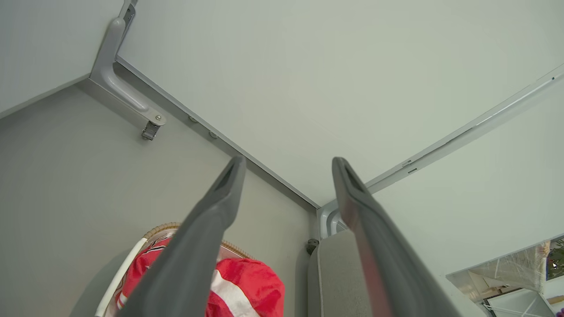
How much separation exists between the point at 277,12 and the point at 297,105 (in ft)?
0.85

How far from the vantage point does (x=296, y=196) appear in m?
1.02

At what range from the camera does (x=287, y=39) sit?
573 millimetres

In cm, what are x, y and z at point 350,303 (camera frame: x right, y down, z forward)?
(17.3, 39.2, 53.7)

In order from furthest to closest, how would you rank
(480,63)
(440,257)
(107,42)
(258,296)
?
(440,257) > (480,63) > (107,42) > (258,296)

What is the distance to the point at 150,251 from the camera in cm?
33.4

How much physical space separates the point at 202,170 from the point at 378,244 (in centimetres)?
71.0

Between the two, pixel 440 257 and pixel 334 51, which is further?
pixel 440 257

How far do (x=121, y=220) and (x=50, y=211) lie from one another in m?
0.13

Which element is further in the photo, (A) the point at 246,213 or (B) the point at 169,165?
(A) the point at 246,213

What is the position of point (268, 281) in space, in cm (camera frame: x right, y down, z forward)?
(-3.1, 27.0, 43.5)

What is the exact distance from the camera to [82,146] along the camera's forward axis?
48.9 cm

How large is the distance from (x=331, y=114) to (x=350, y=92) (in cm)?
9.0

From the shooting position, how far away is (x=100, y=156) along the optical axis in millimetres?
508

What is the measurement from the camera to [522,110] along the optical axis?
65.9cm

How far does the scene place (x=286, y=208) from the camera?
91.0cm

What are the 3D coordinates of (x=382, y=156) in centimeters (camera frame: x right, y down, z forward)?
(36.9, 1.9, 78.9)

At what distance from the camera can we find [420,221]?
1.00m

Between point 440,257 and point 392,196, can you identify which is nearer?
point 392,196

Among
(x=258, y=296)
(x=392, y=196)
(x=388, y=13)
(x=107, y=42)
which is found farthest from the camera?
(x=392, y=196)

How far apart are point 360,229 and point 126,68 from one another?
806 millimetres

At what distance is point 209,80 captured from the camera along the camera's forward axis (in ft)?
2.12

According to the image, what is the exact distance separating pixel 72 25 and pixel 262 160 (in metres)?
0.61
